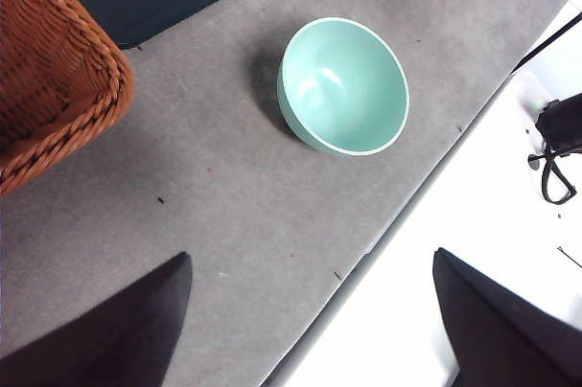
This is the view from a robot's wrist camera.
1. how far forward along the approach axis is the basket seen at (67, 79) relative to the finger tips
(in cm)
19.1 centimeters.
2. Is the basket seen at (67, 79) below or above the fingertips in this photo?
Above.
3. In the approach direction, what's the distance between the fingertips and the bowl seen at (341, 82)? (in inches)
12.2 inches.
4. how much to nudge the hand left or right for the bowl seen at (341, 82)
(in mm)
Right: 25 millimeters.
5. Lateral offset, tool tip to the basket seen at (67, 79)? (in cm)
Left: 16.8 centimeters.
